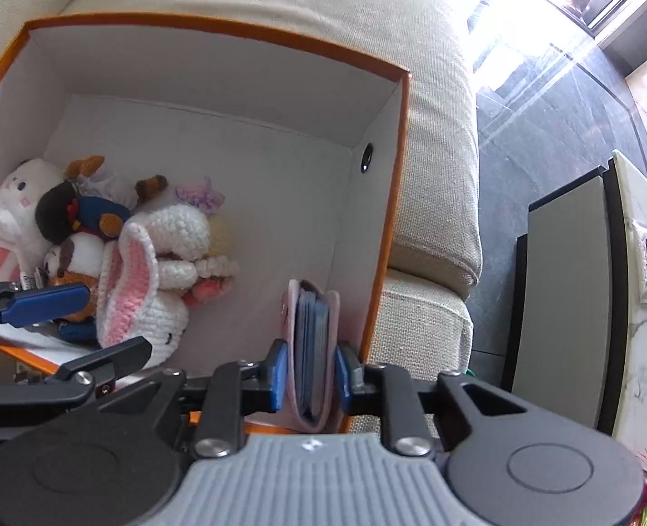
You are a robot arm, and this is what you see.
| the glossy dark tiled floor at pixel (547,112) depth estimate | 1004 mm. |
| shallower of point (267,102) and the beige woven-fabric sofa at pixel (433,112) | Point (267,102). |
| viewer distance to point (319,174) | 278 mm. |
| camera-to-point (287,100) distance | 232 mm. |
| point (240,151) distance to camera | 268 mm. |
